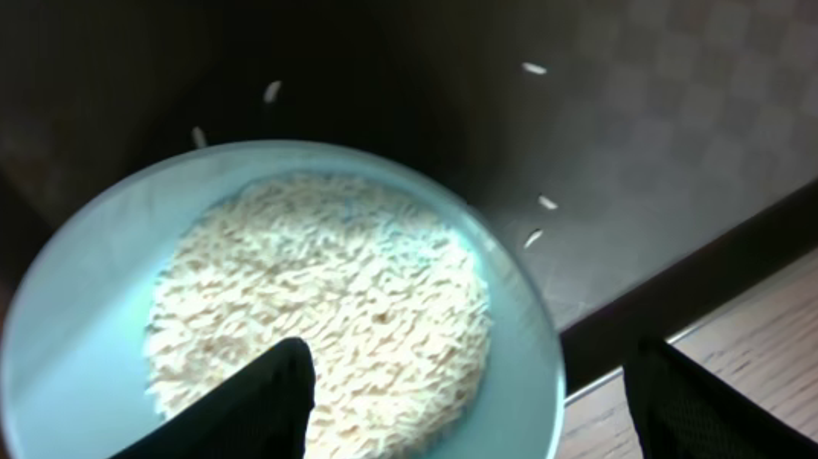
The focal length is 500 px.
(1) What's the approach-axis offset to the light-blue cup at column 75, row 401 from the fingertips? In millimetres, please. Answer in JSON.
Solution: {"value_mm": 8}
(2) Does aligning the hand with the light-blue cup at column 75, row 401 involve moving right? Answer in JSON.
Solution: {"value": false}
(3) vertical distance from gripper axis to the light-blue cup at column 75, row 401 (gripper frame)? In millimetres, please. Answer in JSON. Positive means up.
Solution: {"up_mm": -21}
